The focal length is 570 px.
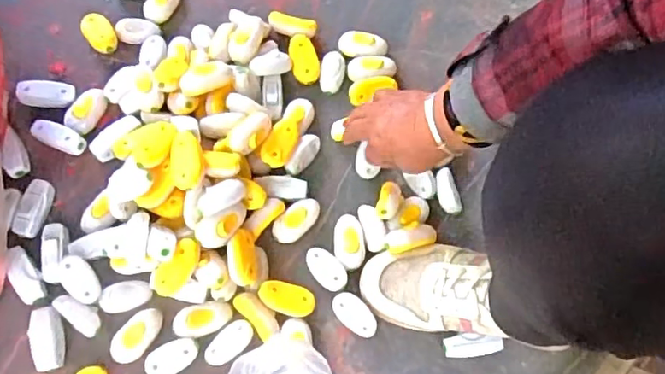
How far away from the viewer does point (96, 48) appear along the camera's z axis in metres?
0.685

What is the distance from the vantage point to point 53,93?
2.172 feet

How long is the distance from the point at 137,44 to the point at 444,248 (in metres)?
0.450

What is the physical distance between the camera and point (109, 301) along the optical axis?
0.590 metres

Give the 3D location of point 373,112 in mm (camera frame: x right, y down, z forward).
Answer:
(42, -76, 577)

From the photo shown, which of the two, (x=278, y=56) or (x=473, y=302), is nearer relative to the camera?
(x=473, y=302)

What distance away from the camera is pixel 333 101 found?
0.707 m

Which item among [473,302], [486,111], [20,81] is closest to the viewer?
[486,111]

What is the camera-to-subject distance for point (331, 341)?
0.609 m

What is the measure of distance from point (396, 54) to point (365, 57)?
50 millimetres

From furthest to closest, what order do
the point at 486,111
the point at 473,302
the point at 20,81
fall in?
the point at 20,81, the point at 473,302, the point at 486,111

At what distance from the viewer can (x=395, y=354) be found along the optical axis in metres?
0.610

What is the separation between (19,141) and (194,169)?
234 millimetres

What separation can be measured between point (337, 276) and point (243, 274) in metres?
0.102

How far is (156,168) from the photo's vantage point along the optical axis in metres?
0.571

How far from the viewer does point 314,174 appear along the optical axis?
0.685 m

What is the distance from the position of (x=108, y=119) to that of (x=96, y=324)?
23.3 centimetres

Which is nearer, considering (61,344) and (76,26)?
(61,344)

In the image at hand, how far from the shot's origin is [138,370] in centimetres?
58.4

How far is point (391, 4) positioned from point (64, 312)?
1.789 feet

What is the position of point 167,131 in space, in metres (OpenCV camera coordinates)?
(-0.172, -0.058, 0.593)

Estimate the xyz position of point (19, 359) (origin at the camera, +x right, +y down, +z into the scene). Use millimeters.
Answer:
(-318, 175, 576)

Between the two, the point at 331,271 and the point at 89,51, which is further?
the point at 89,51
